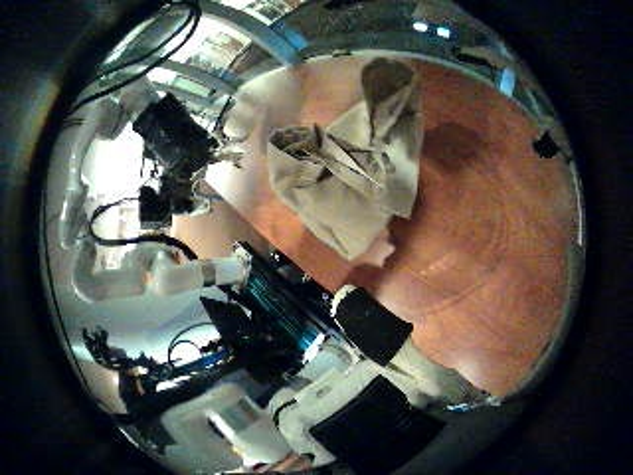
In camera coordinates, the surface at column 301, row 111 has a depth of 34.4cm.
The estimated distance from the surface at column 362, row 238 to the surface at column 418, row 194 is 11.9cm.
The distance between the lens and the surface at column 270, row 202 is 39.1cm.
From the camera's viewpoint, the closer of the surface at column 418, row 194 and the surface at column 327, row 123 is the surface at column 418, row 194.
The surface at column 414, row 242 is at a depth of 21.1cm.
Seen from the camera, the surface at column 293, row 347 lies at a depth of 40.3cm.
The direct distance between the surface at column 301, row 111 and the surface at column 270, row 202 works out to 27.6cm.
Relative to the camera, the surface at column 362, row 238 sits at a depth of 22.7cm.
